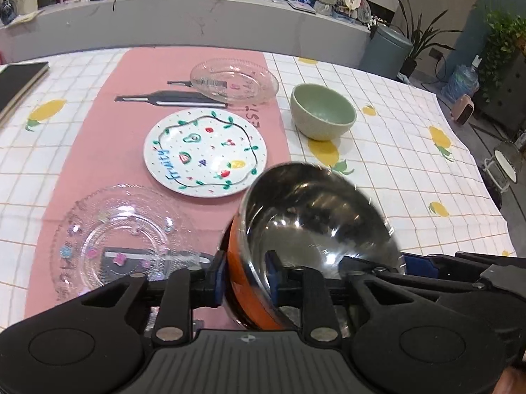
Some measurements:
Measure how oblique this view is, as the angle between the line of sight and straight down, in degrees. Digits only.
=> 37
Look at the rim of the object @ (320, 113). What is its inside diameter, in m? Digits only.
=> 0.092
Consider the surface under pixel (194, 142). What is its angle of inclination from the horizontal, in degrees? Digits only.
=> 2
